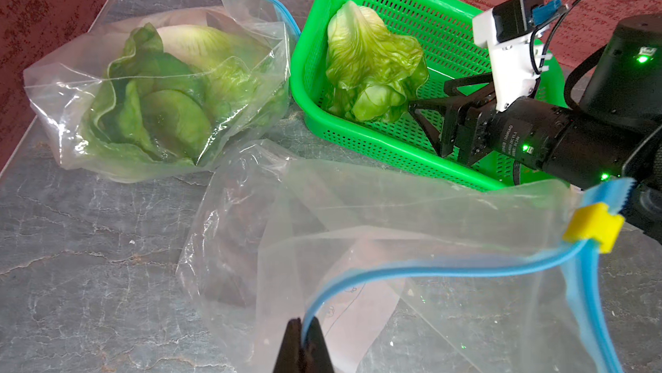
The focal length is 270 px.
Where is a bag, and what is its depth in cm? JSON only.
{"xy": [163, 86], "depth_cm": 21.1}
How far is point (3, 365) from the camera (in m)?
0.261
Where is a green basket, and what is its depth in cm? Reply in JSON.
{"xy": [418, 12], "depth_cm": 41.2}
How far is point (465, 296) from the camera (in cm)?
36.6
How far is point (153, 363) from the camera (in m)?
0.282
